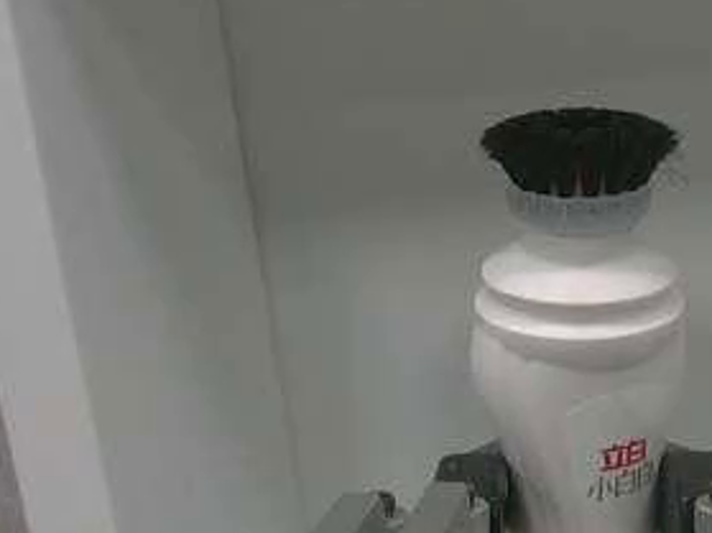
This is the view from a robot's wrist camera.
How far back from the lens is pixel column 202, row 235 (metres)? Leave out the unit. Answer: 0.239
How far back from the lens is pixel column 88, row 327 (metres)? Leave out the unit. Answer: 0.189
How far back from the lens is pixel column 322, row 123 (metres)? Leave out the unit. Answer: 0.261
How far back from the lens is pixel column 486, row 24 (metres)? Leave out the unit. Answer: 0.246
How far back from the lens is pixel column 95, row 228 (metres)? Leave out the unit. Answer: 0.194
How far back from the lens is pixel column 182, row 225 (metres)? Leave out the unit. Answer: 0.229
